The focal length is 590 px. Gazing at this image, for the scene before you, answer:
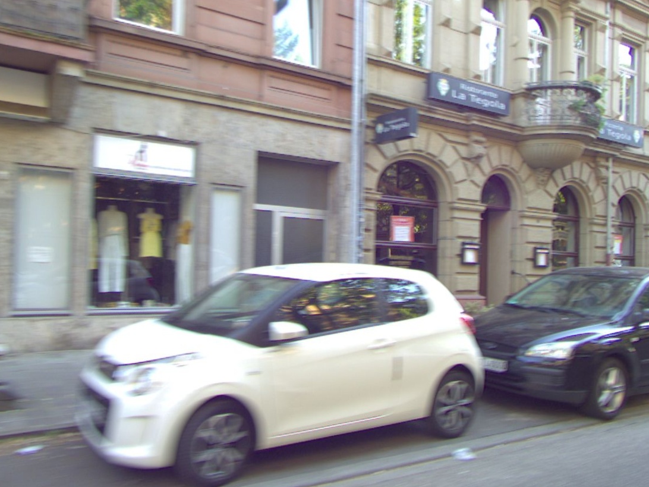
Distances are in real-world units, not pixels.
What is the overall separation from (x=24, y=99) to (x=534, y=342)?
6992 mm

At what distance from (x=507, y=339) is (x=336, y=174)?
5556 millimetres

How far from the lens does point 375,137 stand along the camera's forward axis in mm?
11286

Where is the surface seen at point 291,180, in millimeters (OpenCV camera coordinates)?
(-616, -1112, 10778)

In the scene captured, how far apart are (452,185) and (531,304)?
6.12 m

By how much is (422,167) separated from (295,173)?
3.32 m

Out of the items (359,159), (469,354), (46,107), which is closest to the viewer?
(469,354)

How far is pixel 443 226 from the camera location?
12907mm

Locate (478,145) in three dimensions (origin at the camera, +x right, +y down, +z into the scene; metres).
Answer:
(3.29, -2.02, 13.02)

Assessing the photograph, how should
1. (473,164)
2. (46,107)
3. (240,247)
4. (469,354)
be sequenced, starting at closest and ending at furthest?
(469,354) → (46,107) → (240,247) → (473,164)

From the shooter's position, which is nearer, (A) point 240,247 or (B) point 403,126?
(A) point 240,247

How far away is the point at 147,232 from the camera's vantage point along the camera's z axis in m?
9.54

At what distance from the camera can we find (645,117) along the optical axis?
17546 millimetres

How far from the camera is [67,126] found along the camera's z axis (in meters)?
8.14

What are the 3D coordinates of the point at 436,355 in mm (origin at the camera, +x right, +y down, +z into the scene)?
(957, 931, 5148)

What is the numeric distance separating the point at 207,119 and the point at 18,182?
3.03 metres

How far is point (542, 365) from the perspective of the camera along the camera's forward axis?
6070 mm

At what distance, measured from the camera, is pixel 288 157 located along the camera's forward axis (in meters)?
10.7

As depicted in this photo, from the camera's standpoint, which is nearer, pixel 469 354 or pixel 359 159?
pixel 469 354

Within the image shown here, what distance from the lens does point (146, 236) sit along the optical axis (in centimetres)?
953

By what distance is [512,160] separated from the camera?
548 inches

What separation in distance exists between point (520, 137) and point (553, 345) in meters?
8.70

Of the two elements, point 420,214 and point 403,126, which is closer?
point 403,126
